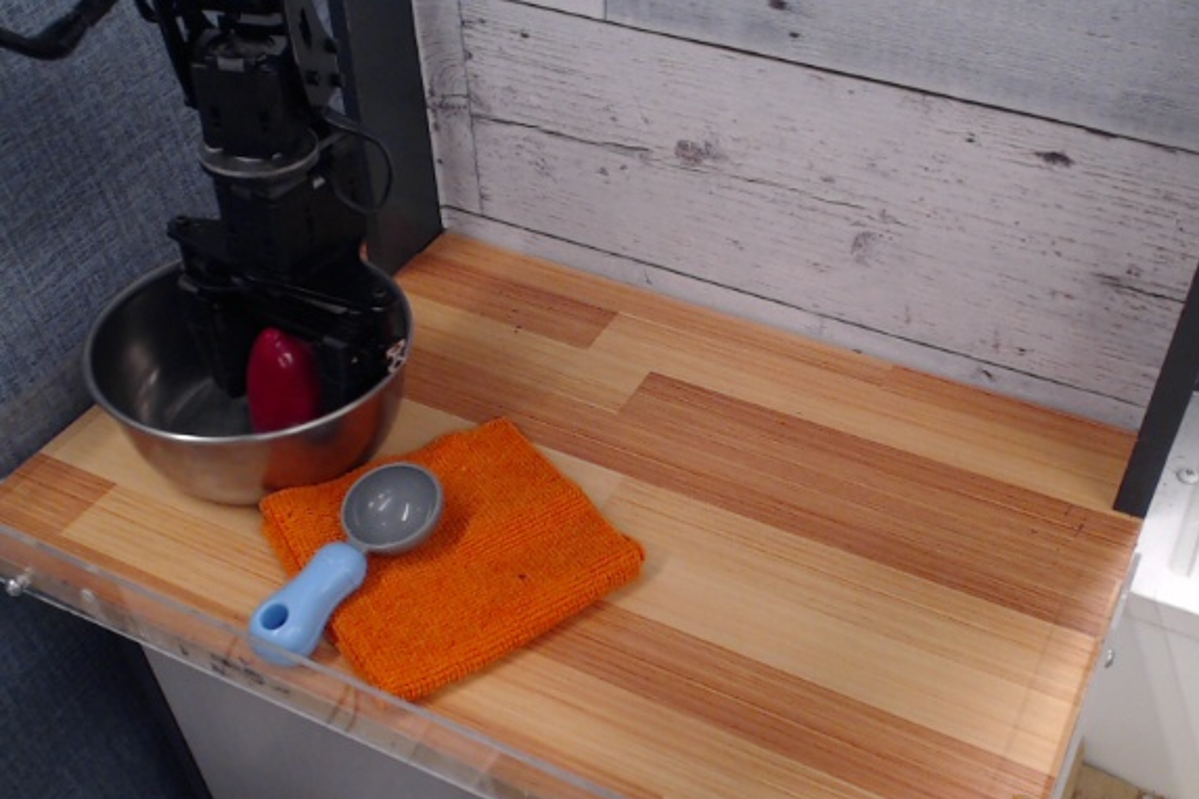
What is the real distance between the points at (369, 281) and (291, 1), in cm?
10.3
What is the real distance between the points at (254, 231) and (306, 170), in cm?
3.1
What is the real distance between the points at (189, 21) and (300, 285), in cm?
9.3
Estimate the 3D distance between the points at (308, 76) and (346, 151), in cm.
4.5
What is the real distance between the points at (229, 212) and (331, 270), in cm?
4.0
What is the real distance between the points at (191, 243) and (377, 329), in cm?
8.1
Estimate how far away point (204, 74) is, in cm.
41.1
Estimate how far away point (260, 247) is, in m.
0.452
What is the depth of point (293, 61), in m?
0.409
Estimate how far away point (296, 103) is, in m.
0.428
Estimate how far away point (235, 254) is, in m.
0.461
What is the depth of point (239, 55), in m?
0.414
